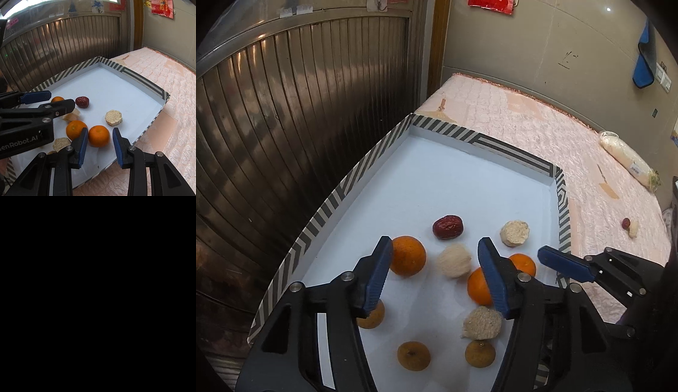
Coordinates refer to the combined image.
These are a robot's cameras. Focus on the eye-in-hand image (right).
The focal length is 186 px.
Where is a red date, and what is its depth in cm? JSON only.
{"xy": [448, 227], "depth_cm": 15.9}
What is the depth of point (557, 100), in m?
0.545
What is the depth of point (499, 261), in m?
0.090
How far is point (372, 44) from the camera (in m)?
0.281
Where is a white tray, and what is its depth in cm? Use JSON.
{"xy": [467, 169], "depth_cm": 22.9}
